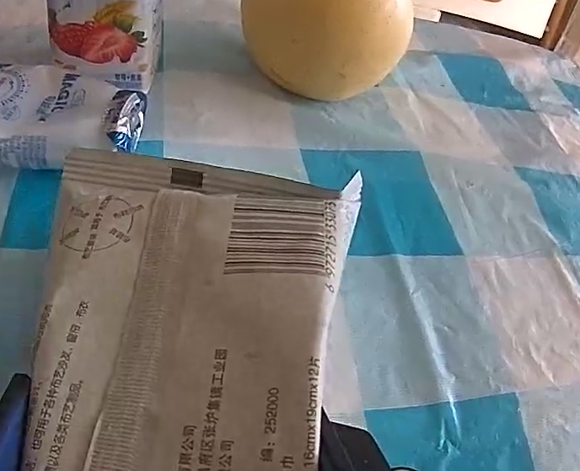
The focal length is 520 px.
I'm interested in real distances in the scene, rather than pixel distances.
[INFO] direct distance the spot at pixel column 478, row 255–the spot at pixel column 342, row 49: 0.100 m
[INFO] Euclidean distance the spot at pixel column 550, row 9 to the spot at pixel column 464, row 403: 1.609 m
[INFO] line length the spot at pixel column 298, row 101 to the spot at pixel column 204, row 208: 0.128 m
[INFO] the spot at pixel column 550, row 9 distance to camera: 1.351 m
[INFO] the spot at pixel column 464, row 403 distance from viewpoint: 0.150 m
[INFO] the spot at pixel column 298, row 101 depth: 0.238 m
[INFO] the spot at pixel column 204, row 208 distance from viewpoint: 0.126 m
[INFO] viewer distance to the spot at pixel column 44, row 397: 0.096 m
